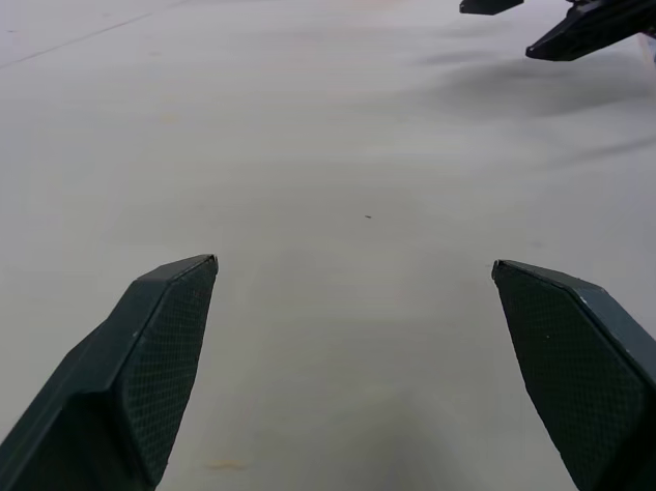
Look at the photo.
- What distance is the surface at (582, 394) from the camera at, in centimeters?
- 6.6 cm from the camera.
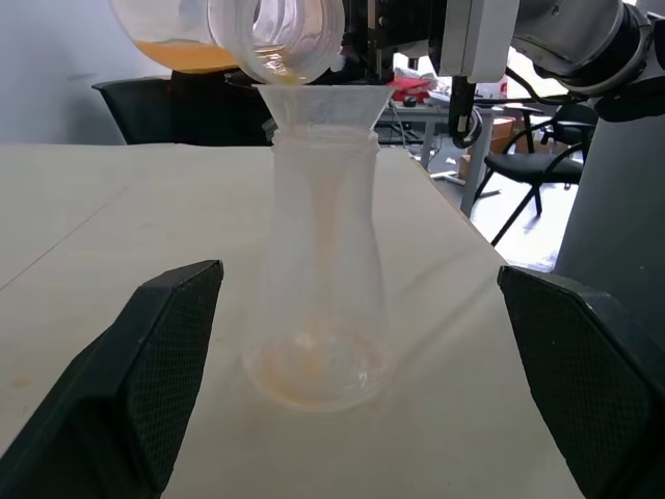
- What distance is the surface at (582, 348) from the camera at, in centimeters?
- 7.0 cm from the camera.
